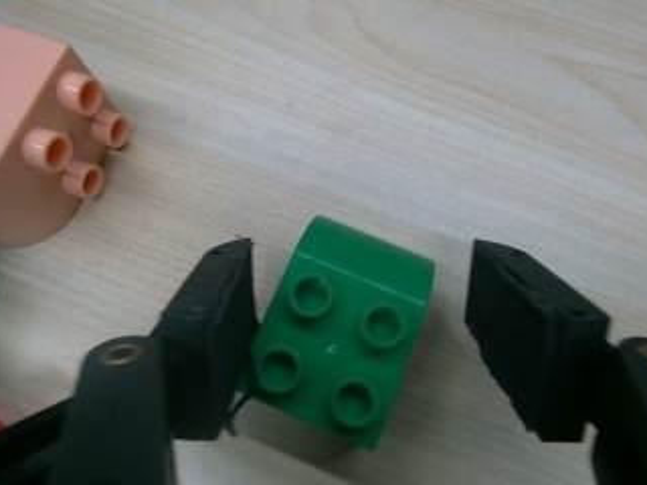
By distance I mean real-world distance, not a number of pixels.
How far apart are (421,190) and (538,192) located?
3.4cm

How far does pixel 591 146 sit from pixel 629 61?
35mm

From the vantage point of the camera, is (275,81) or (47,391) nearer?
(47,391)

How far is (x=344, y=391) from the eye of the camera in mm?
80

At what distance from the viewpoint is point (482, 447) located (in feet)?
0.346

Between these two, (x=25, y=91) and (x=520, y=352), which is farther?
(x=25, y=91)

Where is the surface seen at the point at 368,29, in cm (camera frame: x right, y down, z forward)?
(1.5, -6.9, 14.1)

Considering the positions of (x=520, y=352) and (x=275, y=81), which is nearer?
(x=520, y=352)

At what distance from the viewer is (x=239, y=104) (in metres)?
0.132

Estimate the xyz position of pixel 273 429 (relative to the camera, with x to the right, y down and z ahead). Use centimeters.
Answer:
(-1.2, 4.5, 10.6)

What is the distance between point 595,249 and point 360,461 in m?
0.085

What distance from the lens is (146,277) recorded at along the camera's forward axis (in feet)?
0.382

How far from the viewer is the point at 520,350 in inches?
2.87

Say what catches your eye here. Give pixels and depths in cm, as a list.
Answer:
- green brick (346, 328): 8.2 cm
- peach brick (7, 152): 9.3 cm

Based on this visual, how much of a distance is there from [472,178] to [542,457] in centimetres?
7.4

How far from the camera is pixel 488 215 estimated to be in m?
0.123

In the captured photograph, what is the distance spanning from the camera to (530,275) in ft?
0.248

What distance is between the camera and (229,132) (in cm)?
12.9
